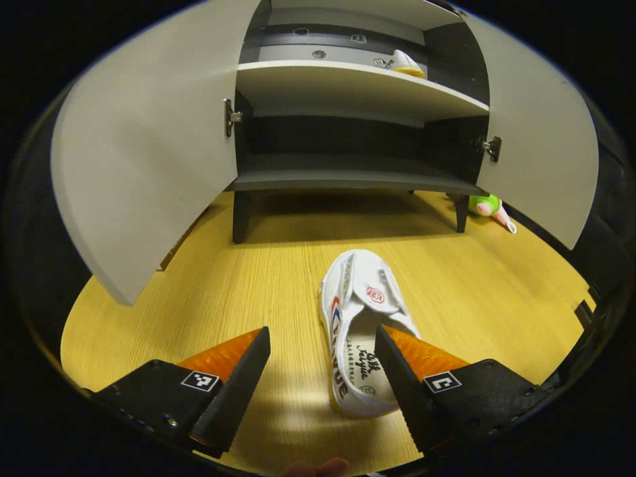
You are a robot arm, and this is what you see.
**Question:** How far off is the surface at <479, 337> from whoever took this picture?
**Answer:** That's 18.1 cm.

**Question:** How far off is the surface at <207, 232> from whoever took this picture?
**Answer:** That's 38.8 cm.

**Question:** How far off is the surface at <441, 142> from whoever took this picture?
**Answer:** That's 41.1 cm.

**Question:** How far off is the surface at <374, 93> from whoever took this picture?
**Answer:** That's 29.3 cm.

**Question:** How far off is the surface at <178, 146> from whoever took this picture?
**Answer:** That's 12.5 cm.

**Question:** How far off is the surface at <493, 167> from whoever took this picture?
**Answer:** That's 26.4 cm.

